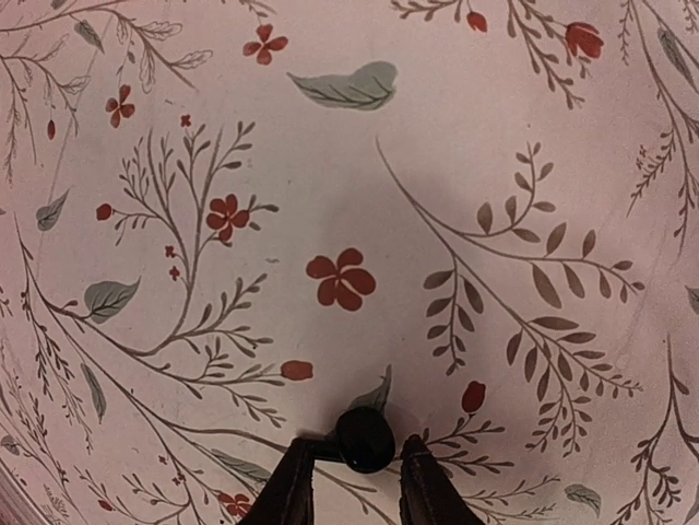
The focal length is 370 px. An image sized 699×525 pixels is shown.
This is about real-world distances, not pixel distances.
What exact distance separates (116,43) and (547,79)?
138 mm

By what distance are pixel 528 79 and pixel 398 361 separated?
8.0cm

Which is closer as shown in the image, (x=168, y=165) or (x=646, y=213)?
(x=646, y=213)

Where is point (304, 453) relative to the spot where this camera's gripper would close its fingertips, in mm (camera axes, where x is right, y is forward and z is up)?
(-13, -10, 5)

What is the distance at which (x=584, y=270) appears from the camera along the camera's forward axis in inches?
3.26

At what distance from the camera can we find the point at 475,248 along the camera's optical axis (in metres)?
0.088

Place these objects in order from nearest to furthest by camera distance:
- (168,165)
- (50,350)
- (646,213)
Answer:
(646,213) → (168,165) → (50,350)

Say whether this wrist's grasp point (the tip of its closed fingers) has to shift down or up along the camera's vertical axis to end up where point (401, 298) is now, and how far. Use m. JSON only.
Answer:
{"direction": "up", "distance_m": 0.043}

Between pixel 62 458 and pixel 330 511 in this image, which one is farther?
pixel 62 458

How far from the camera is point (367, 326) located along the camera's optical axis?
9.5 centimetres

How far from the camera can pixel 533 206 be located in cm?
8.4

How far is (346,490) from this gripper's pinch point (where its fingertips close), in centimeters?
2.3

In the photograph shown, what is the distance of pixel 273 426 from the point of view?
10.4 cm

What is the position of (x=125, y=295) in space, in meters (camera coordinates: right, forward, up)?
(-0.075, 0.108, -0.012)

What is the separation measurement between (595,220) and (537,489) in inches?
3.28

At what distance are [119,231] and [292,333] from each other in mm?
67

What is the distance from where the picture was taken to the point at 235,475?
0.110 m

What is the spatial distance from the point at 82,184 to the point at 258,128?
0.237ft

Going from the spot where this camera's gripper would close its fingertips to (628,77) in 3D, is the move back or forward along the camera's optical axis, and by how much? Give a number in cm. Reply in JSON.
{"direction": "back", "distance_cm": 2.0}

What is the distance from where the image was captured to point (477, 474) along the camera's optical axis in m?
0.095

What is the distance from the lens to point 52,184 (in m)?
0.110

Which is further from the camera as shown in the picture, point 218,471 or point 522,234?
point 218,471

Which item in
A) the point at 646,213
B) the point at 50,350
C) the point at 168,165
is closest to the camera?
the point at 646,213

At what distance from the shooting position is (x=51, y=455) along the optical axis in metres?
0.135

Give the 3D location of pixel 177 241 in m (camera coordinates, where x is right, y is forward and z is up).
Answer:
(-0.051, 0.102, 0.006)

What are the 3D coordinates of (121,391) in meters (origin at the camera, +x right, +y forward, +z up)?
(-0.085, 0.115, -0.049)
